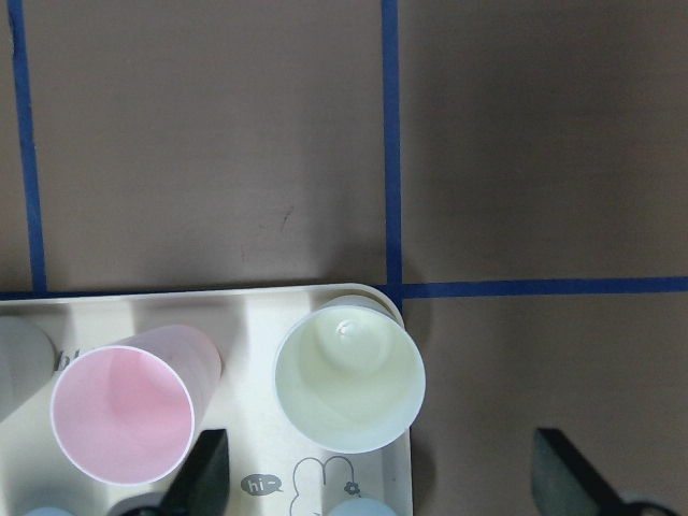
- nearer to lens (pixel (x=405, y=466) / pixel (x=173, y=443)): Pixel (x=173, y=443)
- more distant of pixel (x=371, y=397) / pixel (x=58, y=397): Pixel (x=371, y=397)
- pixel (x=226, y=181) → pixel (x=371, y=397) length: 0.167 m
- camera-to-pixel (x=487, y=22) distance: 0.306 m
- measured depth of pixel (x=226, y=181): 0.324 m
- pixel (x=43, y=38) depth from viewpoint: 0.318 m
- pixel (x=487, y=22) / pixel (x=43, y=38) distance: 0.281 m
